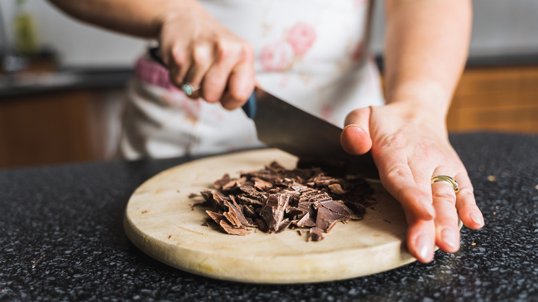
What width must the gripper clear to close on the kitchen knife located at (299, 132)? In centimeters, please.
4.2

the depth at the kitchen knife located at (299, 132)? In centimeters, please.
68.9

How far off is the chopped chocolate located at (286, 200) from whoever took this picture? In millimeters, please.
549

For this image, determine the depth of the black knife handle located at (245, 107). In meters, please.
0.715

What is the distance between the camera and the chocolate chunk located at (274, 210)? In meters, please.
0.533

